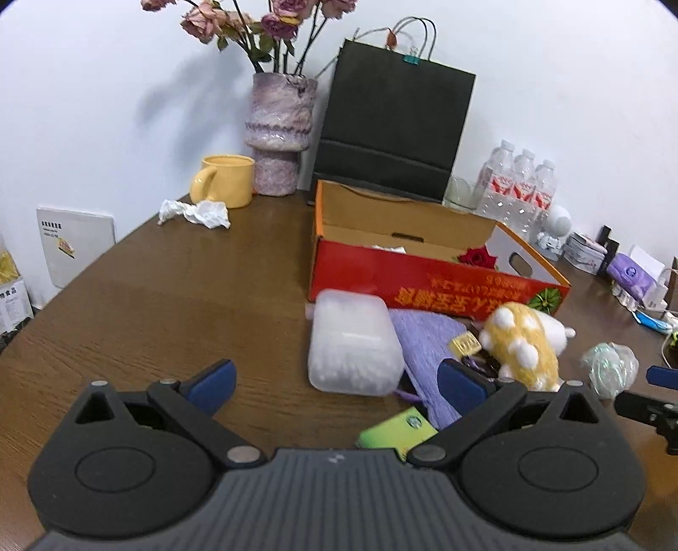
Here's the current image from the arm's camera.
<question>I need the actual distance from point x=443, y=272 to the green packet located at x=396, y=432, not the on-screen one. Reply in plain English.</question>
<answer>The segment joining point x=443, y=272 and the green packet located at x=396, y=432 has a length of 0.169 meters.</answer>
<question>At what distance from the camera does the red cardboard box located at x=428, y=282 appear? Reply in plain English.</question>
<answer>From the look of it, the red cardboard box located at x=428, y=282 is 0.304 meters from the camera.</answer>
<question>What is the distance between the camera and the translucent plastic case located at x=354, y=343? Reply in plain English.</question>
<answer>The z-distance from the camera to the translucent plastic case located at x=354, y=343 is 0.211 meters.</answer>
